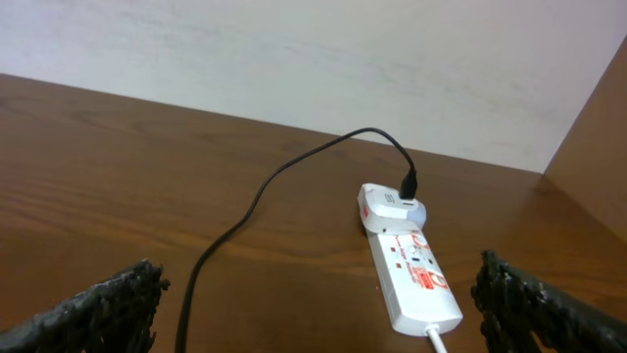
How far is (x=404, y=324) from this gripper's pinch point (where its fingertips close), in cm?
21.5

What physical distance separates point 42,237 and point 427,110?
0.594 m

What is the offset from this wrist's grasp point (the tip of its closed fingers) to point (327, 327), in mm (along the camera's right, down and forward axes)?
(14, 94, 172)

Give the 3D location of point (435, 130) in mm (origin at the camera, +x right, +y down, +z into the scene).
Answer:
(247, -87, 628)

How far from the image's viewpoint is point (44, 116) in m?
0.470

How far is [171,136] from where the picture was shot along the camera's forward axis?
0.489 metres

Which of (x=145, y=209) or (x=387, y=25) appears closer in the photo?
(x=145, y=209)

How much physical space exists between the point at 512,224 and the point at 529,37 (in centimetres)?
32.7

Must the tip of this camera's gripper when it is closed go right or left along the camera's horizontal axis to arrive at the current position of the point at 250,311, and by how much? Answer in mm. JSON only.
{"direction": "left", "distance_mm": 51}

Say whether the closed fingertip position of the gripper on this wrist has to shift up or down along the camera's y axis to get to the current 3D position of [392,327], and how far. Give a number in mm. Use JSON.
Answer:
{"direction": "down", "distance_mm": 99}

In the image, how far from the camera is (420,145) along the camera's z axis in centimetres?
64.4

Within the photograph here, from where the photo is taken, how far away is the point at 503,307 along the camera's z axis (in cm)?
8.2

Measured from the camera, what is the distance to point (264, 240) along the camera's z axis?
340 mm

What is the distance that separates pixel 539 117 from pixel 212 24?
2.067ft

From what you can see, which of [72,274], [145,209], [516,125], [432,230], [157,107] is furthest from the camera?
[516,125]

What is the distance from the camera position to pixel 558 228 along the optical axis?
48.3 cm

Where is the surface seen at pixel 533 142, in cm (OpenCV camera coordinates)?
(45.3, -6.6, 64.2)

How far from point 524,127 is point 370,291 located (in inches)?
20.72

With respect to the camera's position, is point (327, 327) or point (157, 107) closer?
point (327, 327)

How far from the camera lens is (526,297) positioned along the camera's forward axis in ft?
0.242

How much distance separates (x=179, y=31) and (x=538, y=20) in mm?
600

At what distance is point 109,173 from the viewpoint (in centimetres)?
38.5

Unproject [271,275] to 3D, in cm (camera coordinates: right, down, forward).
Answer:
(-3.7, 9.5, 30.3)

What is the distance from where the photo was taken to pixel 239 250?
321mm

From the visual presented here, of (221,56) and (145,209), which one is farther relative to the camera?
(221,56)

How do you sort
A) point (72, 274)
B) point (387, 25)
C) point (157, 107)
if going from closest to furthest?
point (72, 274) → point (387, 25) → point (157, 107)

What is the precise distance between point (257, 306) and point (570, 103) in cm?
68.1
